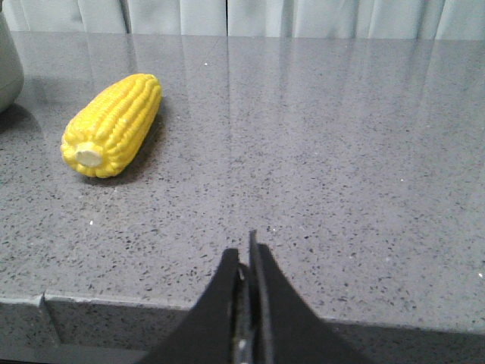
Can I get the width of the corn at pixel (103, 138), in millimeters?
around 55 mm

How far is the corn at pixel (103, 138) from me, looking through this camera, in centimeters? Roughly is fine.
around 26 cm

